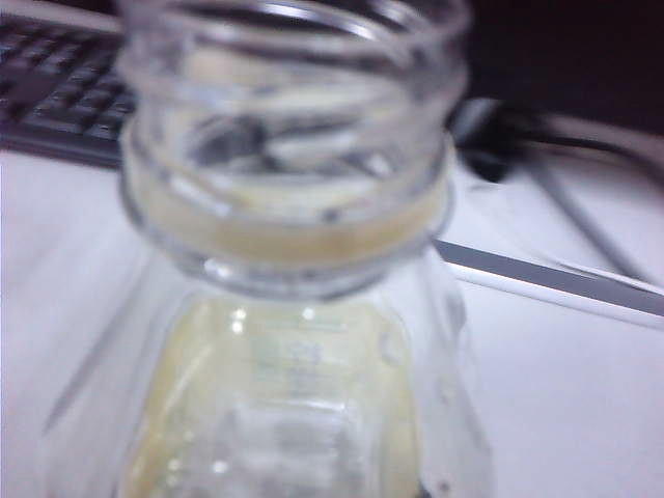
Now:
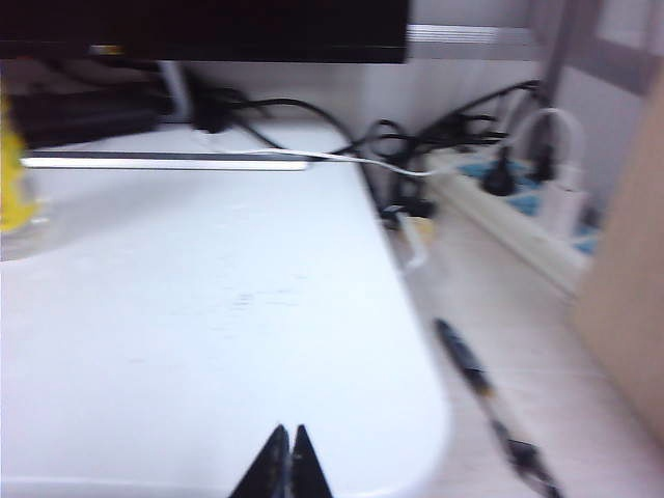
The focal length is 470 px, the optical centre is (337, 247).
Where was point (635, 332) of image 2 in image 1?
out of view
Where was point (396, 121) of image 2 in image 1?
out of view
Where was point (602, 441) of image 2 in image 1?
out of view
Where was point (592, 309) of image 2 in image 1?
out of view
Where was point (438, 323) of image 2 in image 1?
out of view
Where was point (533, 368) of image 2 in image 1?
out of view
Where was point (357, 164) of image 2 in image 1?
out of view
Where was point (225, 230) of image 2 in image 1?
out of view
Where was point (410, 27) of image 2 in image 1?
out of view
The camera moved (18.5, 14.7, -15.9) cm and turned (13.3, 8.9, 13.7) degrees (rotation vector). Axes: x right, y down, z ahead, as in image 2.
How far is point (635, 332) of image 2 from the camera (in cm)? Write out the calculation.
In image 1: out of view, so can't triangulate
Estimated depth ≈ 27.0 cm
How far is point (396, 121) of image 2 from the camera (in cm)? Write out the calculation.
In image 1: out of view, so can't triangulate
Estimated depth ≈ 57.1 cm
